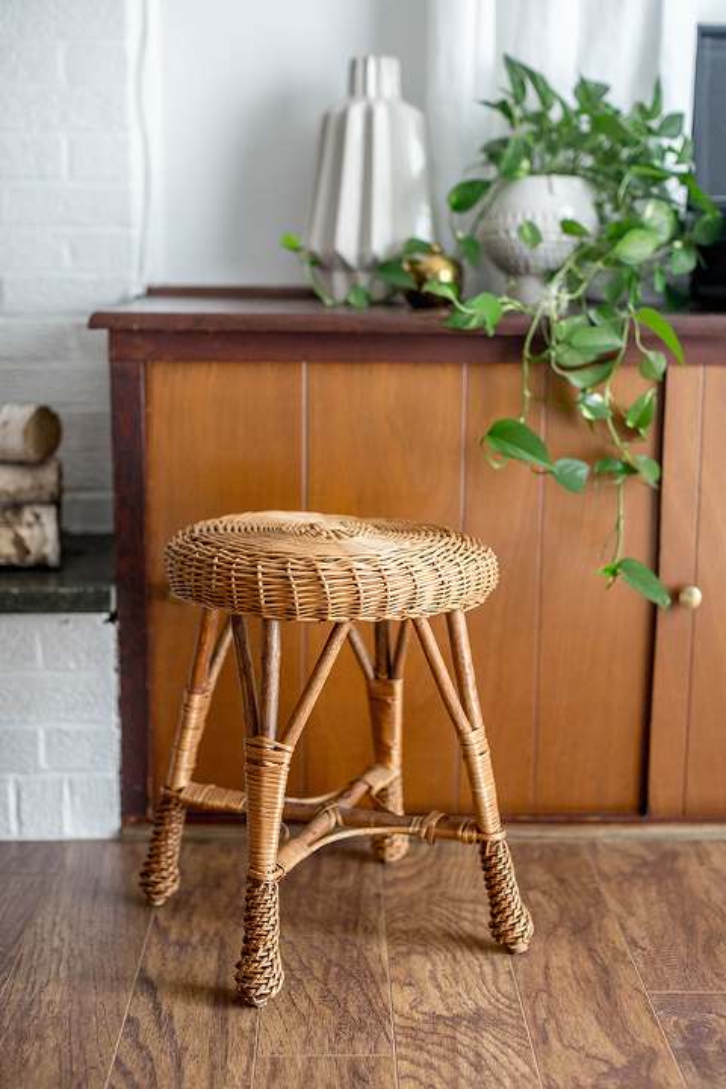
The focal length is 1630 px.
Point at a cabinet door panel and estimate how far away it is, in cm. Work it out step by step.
Pixel: (675, 580)
Endpoints: (666, 815), (690, 365)
Span in the image = √((690 − 666)² + (815 − 365)²) = 451 px
Actual span ≈ 52.2 cm
Depth = focal length × actual span / span in the image = 1630 × 52.2 / 451 = 188.7 cm
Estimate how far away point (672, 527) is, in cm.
187.4
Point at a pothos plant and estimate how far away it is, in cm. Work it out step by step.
Pixel: (604, 257)
Endpoints: (577, 85), (608, 584)
Span in the image = √((608 − 577)² + (584 − 85)²) = 500 px
Actual span ≈ 57.3 cm
Depth = focal length × actual span / span in the image = 1630 × 57.3 / 500 = 186.8 cm
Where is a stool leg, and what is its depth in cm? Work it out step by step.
Pixel: (262, 822)
Endpoints: (262, 1003), (265, 622)
Span in the image = √((265 − 262)² + (1003 − 622)²) = 381 px
Actual span ≈ 37.9 cm
Depth = focal length × actual span / span in the image = 1630 × 37.9 / 381 = 162.1 cm
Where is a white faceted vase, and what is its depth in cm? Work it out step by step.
Pixel: (368, 177)
Endpoints: (344, 295), (386, 56)
Span in the image = √((386 − 344)² + (295 − 56)²) = 243 px
Actual span ≈ 29.8 cm
Depth = focal length × actual span / span in the image = 1630 × 29.8 / 243 = 199.9 cm
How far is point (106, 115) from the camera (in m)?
2.000
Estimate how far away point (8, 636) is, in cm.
189.3
